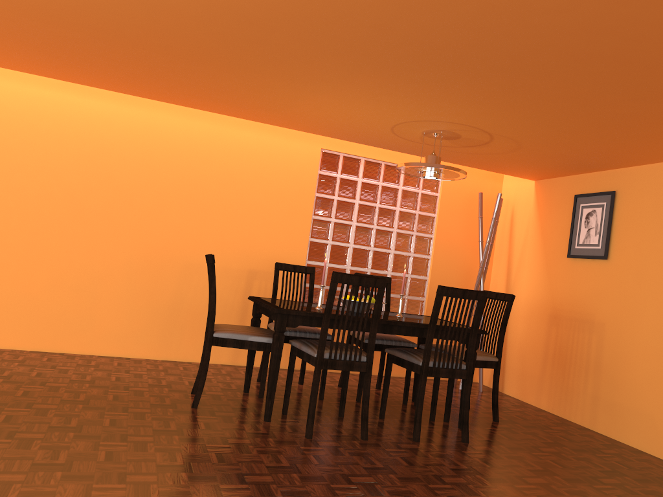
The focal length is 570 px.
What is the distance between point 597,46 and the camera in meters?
2.02

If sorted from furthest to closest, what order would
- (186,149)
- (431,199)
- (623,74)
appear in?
(431,199), (186,149), (623,74)

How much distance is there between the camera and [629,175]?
370 cm

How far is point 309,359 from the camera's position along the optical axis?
113 inches

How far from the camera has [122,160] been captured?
397cm

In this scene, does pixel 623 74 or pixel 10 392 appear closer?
pixel 623 74

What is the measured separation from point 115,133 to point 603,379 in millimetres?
3625

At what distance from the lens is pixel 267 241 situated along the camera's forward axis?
170 inches

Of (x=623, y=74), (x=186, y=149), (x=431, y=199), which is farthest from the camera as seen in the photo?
(x=431, y=199)

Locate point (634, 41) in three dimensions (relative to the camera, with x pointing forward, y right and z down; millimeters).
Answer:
(1938, 1024, -700)

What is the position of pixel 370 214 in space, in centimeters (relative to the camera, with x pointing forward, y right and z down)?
(460, 31, -27)

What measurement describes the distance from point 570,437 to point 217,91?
290 cm

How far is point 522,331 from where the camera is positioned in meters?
4.48

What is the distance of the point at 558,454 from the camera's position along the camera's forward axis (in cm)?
302

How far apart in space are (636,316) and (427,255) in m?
1.69

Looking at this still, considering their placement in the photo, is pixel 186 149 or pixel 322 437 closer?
pixel 322 437

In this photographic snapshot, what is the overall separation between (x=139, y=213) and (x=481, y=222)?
2.62m

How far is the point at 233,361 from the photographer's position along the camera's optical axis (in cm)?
425

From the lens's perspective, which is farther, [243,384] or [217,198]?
[217,198]

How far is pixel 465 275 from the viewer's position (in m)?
4.88

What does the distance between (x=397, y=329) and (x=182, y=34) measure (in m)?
1.81

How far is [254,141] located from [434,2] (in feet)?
8.45

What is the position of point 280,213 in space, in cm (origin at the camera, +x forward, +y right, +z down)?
(434, -39, -27)
